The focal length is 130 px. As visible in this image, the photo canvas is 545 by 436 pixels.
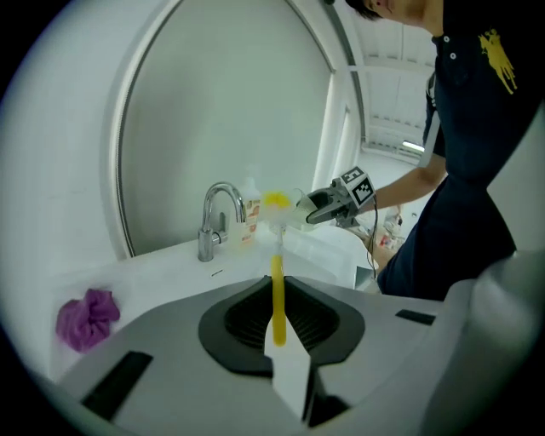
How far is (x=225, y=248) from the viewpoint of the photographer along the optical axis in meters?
0.450

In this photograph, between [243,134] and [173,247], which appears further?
[243,134]

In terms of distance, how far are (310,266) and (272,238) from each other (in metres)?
0.239

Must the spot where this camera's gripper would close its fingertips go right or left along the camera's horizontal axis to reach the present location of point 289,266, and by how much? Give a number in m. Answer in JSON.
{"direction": "right", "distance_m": 0.053}

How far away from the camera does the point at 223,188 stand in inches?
10.94

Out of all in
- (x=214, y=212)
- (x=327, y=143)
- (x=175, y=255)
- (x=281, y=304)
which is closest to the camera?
(x=281, y=304)

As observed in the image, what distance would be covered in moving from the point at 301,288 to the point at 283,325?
4.6cm

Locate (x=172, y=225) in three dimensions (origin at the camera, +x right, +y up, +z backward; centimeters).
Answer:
(-39.6, -3.6, -42.2)

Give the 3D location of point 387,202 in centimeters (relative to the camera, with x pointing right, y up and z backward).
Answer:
(34.0, 4.1, -31.3)

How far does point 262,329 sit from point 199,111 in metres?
0.607

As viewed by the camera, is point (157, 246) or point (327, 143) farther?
point (327, 143)

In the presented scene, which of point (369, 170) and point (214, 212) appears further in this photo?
point (369, 170)

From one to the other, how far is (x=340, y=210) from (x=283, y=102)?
0.784m

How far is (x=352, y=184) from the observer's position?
26.7 centimetres

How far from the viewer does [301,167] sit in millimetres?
1058

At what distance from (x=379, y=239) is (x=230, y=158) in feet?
7.457

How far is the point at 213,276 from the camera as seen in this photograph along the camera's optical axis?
35.1cm

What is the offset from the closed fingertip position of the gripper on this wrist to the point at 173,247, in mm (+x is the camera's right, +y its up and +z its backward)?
(-320, -44, -221)

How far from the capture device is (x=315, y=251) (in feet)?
1.950

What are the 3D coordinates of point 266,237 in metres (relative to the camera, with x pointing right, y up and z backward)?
(-0.037, -0.106, -0.632)

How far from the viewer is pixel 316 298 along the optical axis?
0.071 meters

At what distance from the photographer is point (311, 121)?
95.5cm

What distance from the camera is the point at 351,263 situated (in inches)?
19.81

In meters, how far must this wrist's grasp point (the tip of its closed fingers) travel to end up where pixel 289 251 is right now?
0.480

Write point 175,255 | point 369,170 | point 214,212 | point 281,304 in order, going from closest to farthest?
point 281,304
point 175,255
point 214,212
point 369,170

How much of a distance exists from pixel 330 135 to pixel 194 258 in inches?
66.02

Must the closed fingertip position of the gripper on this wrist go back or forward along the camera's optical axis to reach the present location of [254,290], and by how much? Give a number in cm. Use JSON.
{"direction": "back", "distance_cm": 2.5}
